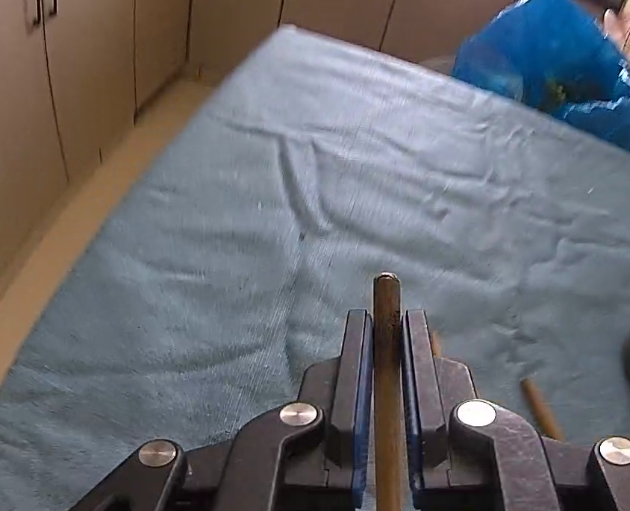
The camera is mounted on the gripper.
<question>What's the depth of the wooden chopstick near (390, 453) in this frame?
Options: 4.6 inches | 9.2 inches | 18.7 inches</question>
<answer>4.6 inches</answer>
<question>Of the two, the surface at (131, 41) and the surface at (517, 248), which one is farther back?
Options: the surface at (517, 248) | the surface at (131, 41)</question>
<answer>the surface at (131, 41)</answer>
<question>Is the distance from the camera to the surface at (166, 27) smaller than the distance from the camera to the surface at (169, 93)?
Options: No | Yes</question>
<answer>Yes</answer>
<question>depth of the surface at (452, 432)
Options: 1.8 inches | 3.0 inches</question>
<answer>3.0 inches</answer>
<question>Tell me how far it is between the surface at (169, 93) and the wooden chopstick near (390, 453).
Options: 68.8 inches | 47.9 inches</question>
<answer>68.8 inches</answer>
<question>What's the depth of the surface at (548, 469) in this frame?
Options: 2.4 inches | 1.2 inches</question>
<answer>2.4 inches</answer>
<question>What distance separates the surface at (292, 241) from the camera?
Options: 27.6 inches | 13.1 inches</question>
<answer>13.1 inches</answer>
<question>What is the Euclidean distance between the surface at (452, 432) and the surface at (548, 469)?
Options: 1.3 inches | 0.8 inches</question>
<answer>0.8 inches</answer>
